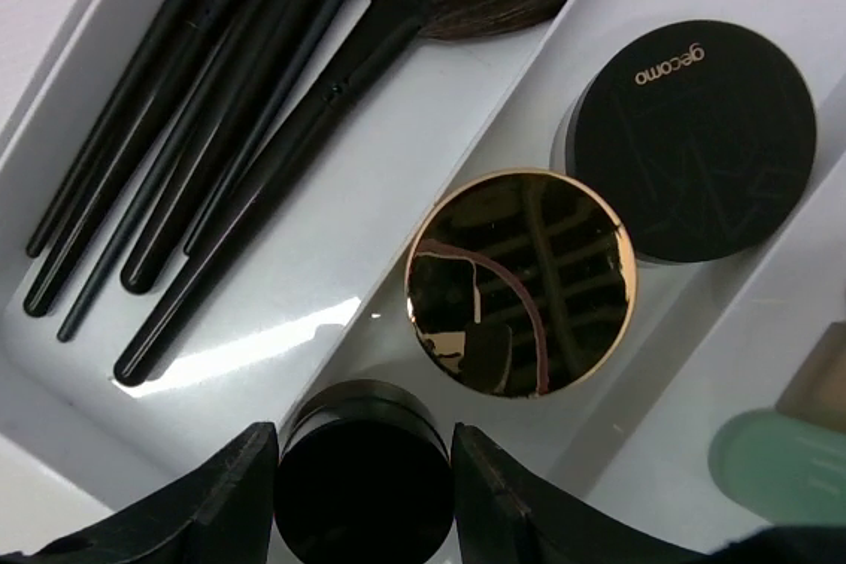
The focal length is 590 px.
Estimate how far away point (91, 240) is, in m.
0.19
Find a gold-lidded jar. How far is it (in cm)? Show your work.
Position in the image: (522, 267)
Edge pixels: (406, 283), (636, 283)
Span in the image = 636 - 406 = 230 px
Actual span ≈ 5.5 cm
Depth = focal length × actual span / span in the image = 590 × 5.5 / 230 = 14.1 cm
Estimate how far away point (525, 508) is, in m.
0.09
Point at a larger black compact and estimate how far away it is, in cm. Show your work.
Position in the image: (691, 133)
Edge pixels: (620, 53), (776, 228)
Span in the image = √((776 - 620)² + (228 - 53)²) = 234 px
Actual span ≈ 6.1 cm
Depth = focal length × actual span / span in the image = 590 × 6.1 / 234 = 15.4 cm
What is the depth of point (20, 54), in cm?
19.0
